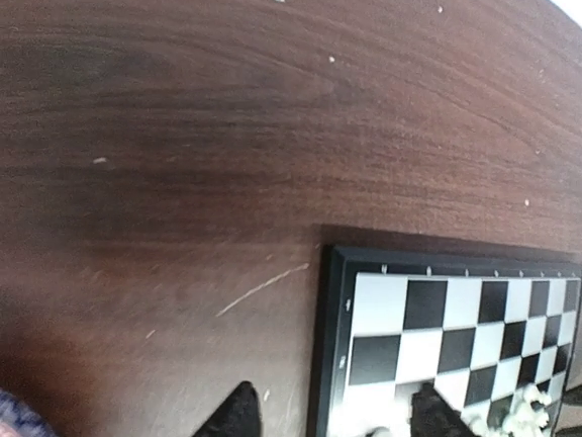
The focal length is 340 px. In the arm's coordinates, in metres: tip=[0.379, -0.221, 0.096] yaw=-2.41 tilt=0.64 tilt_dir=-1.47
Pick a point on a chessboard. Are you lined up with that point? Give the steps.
Chessboard: pixel (483, 329)
Where the gripper would land if it went straight down: (269, 333)
Offset right in the picture ≈ 0.145 m
Offset up in the picture ≈ -0.011 m
Picture right, in the arm's axes = (cos(yaw), sin(yaw)) = (cos(-2.41), sin(-2.41)) = (-0.744, -0.668)
Picture up, in the arm's axes = (-sin(yaw), cos(yaw)) = (0.668, -0.744)
Move = offset right × picture right + offset up × picture up = 0.145 × (-0.744, -0.668) + (-0.011) × (0.668, -0.744) = (-0.115, -0.089) m
New position = tip + move = (0.379, -0.221) + (-0.115, -0.089) = (0.264, -0.310) m
Length of the move = √((-0.115)² + (-0.089)²) = 0.145 m
Lined up (within 0.02 m)? 0.145 ≥ 0.02, so no
